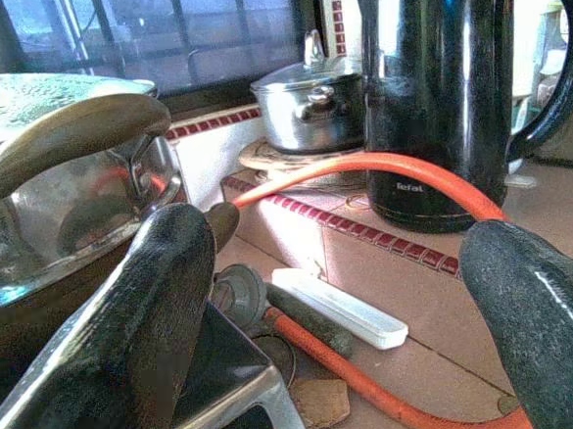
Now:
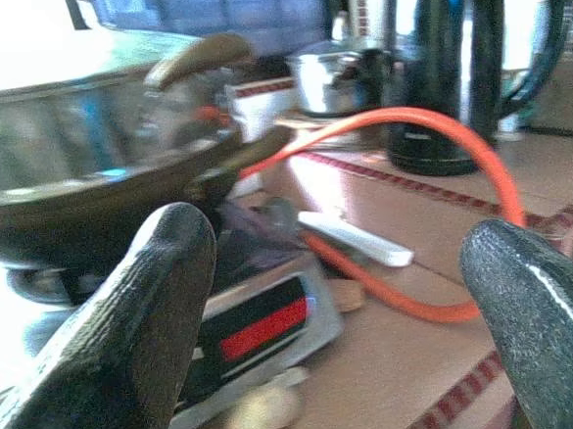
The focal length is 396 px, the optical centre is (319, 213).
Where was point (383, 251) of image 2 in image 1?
[372, 331]
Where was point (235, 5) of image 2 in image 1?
[195, 20]
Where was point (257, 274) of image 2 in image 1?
[196, 417]
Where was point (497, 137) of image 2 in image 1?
[508, 183]
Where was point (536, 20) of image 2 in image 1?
[539, 34]
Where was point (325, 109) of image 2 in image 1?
[298, 145]
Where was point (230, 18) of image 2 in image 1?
[189, 36]
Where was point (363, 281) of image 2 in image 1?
[350, 380]
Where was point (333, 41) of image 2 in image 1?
[305, 66]
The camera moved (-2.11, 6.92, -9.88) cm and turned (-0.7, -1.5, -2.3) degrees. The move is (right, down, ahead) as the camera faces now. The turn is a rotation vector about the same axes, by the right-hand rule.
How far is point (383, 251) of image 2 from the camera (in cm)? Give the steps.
In image 1: (372, 331)
Lens distortion: small
Without the rotation = (372, 331) rotated by (0.7, 1.5, 2.3) degrees = (378, 328)
Shift in y = 328 − 251 = 77 px
Pixels from centre = 328 − 213 = 115 px
Depth = (focal length × move down − pixels from centre × move ahead) / shift = (396 × 6.92 − 115 × (-9.88)) / 77 = (2740.32 − (-1136.2)) / 77 = 3876.52 / 77 = 50.3 cm
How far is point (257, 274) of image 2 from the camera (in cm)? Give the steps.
In image 1: (196, 417)
Lens distortion: small
Without the rotation = (196, 417) rotated by (0.7, 1.5, 2.3) degrees = (200, 405)
Shift in y = 405 − 274 = 131 px
Pixels from centre = 405 − 213 = 192 px
Depth = (focal length × move down − pixels from centre × move ahead) / shift = (396 × 6.92 − 192 × (-9.88)) / 131 = (2740.32 − (-1896.96)) / 131 = 4637.28 / 131 = 35.4 cm
